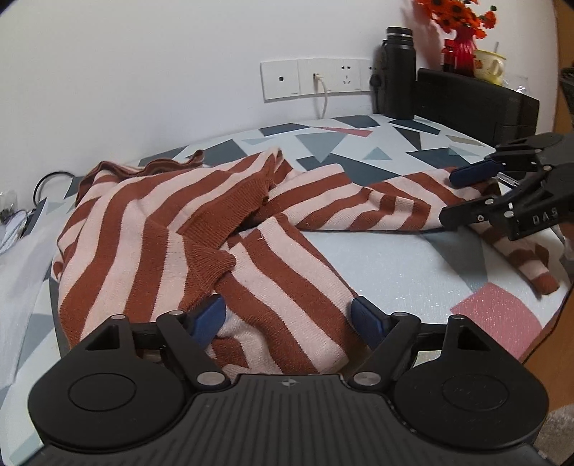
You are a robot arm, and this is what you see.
> Need depth of the point at column 449, row 294 from the camera. Measure in centimetres. Round it.
17 cm
> the depth at the point at column 118, row 71? Measure in centimetres. Round it.
39 cm
> The point at column 108, row 227 closer than the point at column 476, row 352? Yes or no?
No
> In this photo, does the point at column 221, row 80 lie less than 30 cm from the point the shot was taken from? Yes or no?
No
> Depth estimate for the point at column 501, row 162, please. Measure in centimetres. Round it.
19 cm
> how far away is the point at column 94, row 177 from the camera in this shot
Measure in centimetres. Round it.
24 cm
